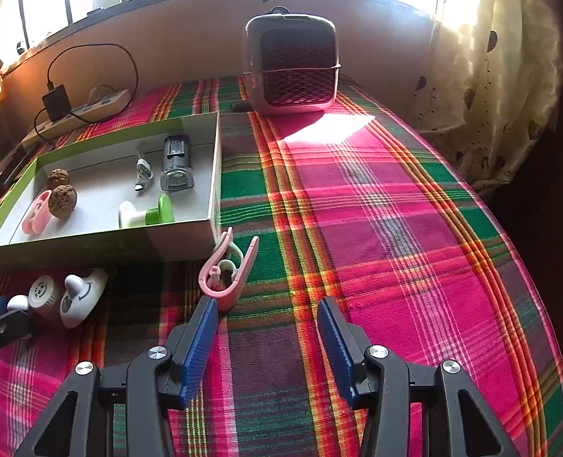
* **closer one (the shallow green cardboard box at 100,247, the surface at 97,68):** the shallow green cardboard box at 100,247
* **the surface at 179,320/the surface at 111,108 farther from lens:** the surface at 111,108
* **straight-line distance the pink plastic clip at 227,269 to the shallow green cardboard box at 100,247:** 82 mm
